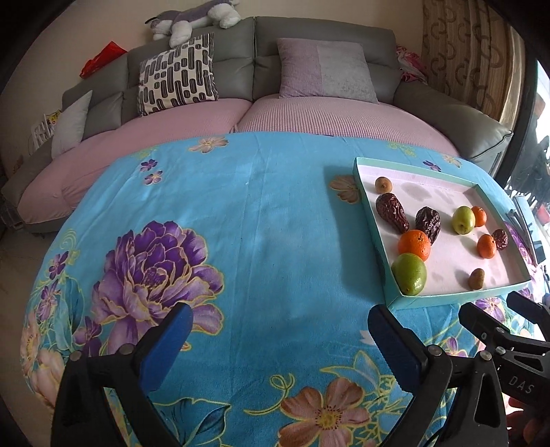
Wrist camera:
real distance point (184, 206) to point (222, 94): 81.1 cm
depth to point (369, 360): 14.0 cm
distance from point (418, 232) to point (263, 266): 16.4 cm
